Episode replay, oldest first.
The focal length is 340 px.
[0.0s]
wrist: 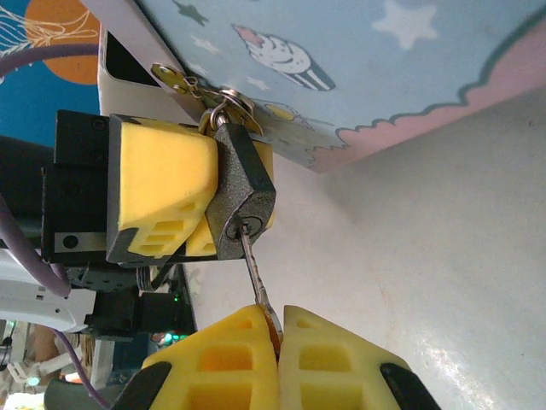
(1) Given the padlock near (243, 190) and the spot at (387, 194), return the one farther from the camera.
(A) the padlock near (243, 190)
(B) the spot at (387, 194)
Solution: B
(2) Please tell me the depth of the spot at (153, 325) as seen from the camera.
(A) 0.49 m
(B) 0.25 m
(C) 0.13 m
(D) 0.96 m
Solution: A
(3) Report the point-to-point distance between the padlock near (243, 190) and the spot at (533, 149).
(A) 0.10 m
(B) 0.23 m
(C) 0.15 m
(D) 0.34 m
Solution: A
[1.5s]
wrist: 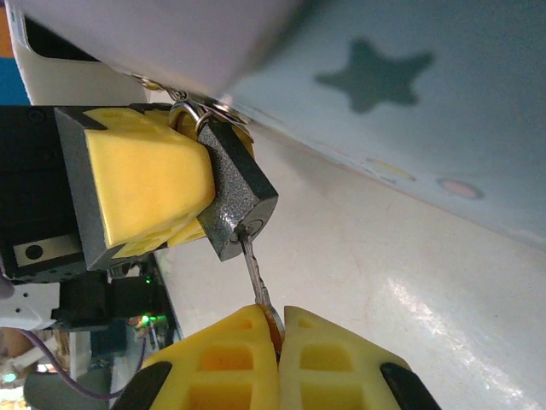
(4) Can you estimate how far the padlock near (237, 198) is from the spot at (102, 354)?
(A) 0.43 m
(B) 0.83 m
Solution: B
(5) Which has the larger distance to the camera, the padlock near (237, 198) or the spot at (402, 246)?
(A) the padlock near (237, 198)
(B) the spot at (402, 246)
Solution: B
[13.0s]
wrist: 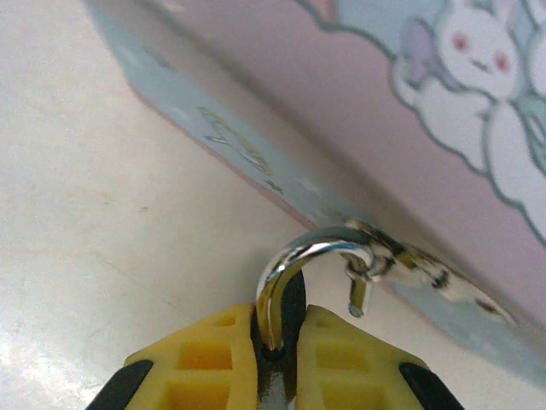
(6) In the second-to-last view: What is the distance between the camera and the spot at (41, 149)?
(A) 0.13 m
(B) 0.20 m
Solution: A
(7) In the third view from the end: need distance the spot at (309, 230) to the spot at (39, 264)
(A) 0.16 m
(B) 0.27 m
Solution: A
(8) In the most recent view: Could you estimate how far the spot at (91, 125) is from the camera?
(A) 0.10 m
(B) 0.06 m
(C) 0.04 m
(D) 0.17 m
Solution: A
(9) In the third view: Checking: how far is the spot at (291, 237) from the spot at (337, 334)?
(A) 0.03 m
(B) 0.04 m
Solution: B
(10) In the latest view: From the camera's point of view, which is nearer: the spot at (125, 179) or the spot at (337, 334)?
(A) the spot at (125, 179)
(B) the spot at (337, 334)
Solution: B
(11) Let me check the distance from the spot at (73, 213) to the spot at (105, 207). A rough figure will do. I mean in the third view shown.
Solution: 0.01 m.
